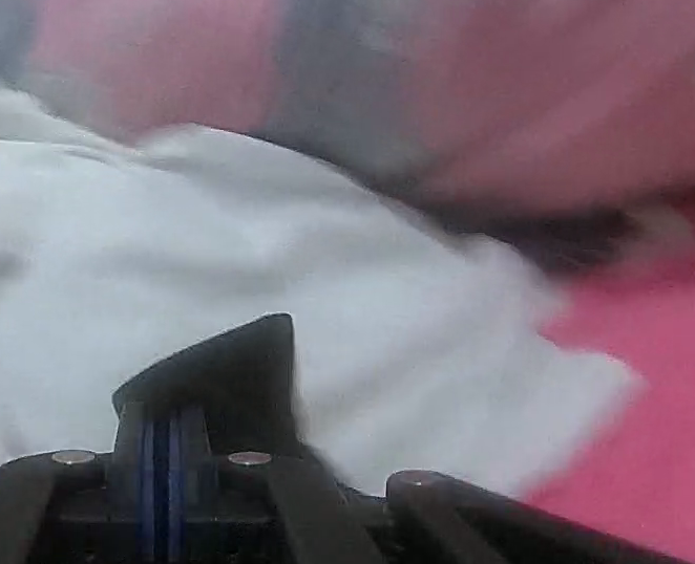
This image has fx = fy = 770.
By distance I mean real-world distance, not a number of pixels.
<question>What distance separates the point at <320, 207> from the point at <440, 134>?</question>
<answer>0.076 m</answer>
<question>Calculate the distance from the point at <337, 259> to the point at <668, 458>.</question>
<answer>0.197 m</answer>
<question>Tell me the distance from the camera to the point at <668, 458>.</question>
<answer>0.343 m</answer>
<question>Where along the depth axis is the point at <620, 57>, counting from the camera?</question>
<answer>0.363 m</answer>
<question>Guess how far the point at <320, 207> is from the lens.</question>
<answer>0.421 m</answer>
